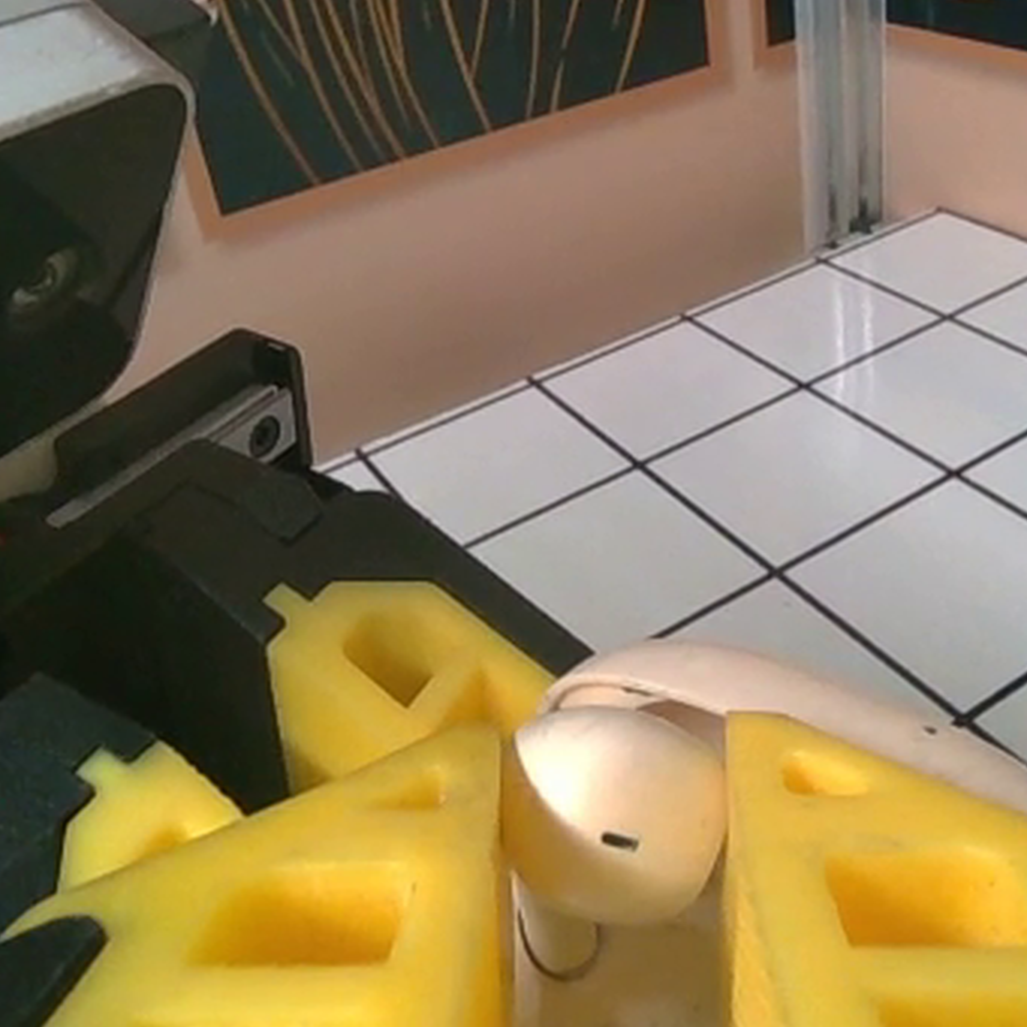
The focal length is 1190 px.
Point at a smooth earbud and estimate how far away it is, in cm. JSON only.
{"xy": [615, 793], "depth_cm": 8.3}
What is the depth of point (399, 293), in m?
0.668
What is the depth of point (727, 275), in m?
0.791
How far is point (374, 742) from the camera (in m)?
0.116
